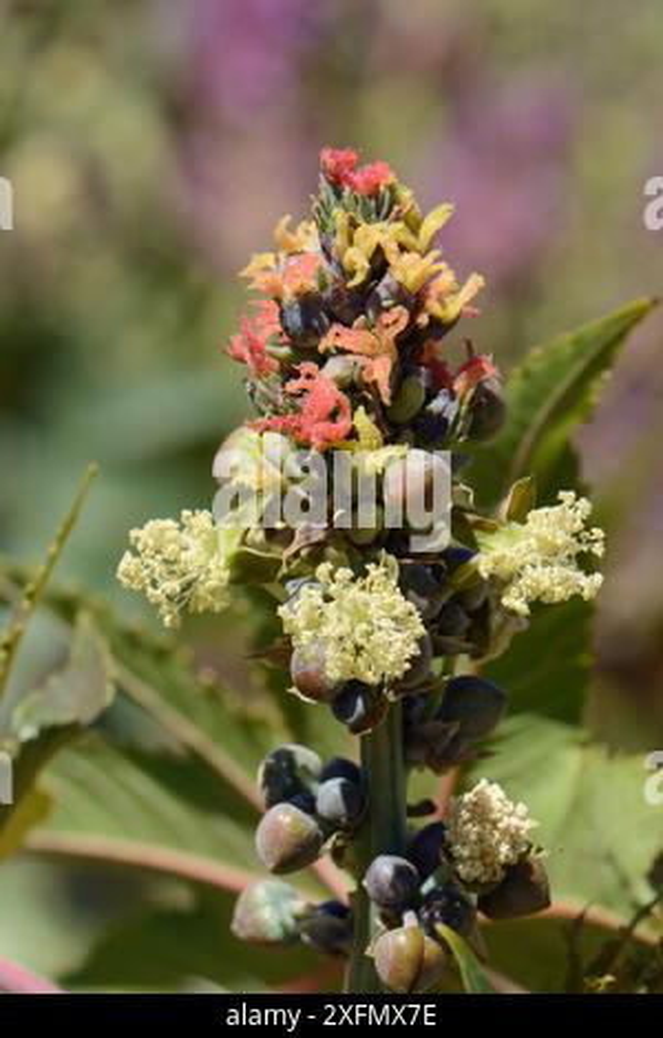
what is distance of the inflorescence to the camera 368 mm
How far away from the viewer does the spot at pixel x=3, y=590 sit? 498 mm
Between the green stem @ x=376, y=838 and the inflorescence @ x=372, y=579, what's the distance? 42 mm
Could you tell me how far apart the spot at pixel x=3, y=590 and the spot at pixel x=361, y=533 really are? 141 mm
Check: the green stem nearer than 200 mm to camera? no
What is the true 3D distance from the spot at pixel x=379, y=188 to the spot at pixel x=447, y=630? 61 mm
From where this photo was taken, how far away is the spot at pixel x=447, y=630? 382 mm
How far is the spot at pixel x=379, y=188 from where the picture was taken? 380 mm
